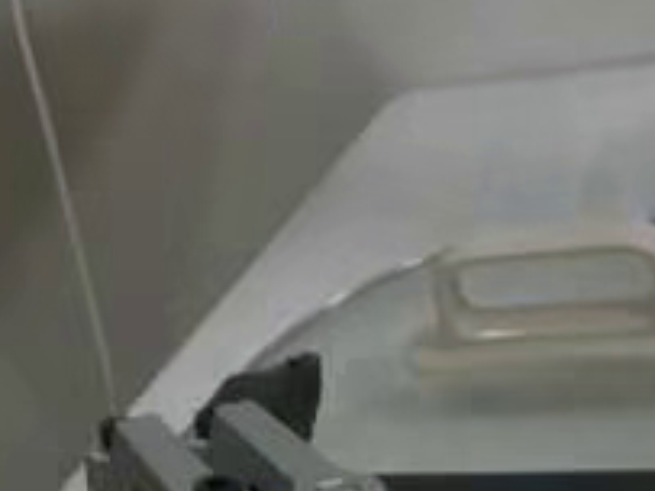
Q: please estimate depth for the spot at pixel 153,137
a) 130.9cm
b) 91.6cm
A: b
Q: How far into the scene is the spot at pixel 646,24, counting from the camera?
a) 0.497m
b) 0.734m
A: b
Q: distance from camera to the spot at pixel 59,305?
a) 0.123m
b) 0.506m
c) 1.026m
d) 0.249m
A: c
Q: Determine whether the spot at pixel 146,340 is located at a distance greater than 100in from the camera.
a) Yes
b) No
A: b
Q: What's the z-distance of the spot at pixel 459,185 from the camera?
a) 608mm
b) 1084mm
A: a
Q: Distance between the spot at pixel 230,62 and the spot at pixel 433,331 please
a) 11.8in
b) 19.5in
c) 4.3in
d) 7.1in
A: b
